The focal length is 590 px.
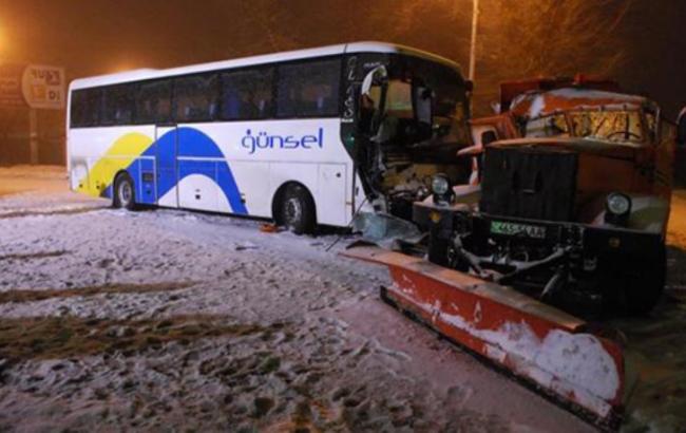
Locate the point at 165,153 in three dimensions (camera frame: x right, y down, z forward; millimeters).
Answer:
(-4129, -1458, 13812)

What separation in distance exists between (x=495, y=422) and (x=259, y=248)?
6538 millimetres

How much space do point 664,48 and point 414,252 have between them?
30.5 metres

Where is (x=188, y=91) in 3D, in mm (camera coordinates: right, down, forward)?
(-3434, -2777, 13211)

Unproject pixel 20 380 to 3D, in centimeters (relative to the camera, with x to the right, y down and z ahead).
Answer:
(-237, 121, 438)

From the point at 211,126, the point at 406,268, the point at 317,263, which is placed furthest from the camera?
the point at 211,126

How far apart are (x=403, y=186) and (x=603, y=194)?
414 cm

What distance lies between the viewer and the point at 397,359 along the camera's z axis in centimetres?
509

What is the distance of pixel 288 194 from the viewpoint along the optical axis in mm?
11656

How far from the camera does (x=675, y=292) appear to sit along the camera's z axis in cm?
784

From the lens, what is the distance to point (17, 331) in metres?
5.44

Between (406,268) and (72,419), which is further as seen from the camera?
(406,268)

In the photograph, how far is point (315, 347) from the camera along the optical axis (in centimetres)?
529

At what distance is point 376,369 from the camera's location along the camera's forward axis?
192 inches

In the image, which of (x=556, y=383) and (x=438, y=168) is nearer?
(x=556, y=383)

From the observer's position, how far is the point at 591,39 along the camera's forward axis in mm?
22578

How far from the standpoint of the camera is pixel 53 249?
9320 millimetres

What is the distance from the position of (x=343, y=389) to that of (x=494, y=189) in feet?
10.4

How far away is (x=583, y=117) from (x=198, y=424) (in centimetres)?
652

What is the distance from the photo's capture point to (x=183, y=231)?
11.7 m

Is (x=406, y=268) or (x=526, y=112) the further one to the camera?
(x=526, y=112)

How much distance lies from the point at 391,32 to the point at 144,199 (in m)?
14.8

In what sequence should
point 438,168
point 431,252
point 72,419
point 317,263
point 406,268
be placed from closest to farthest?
point 72,419 < point 406,268 < point 431,252 < point 317,263 < point 438,168
